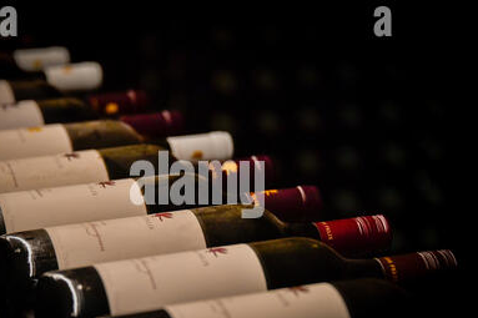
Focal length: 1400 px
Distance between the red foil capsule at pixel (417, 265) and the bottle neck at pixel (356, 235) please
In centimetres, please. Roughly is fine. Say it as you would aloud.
seven centimetres
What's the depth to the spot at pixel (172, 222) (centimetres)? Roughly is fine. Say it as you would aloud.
ninety-seven centimetres
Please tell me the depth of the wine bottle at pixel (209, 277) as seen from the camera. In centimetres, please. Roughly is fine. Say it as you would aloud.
ninety centimetres
